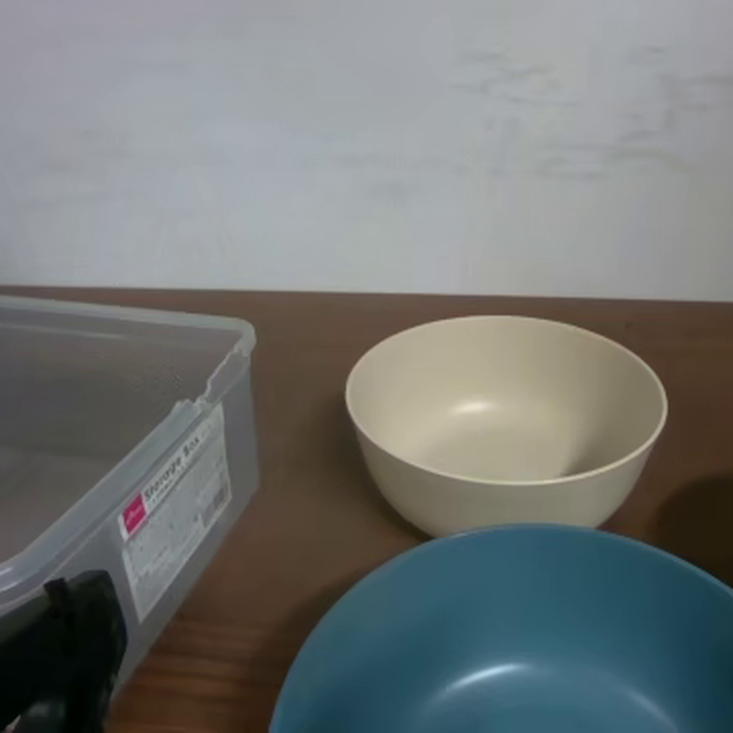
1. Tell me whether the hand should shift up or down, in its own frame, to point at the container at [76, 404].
down
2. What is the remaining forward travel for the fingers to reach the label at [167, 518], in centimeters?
~14.5 cm
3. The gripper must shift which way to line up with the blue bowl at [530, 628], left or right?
right
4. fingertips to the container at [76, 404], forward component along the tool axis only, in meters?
~0.262 m
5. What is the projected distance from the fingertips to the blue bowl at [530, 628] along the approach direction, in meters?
~0.125 m
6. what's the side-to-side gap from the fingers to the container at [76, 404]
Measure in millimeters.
212 mm left
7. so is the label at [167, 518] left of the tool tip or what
yes
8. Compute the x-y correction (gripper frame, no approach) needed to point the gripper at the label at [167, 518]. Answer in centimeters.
11.2 cm left, 9.7 cm down
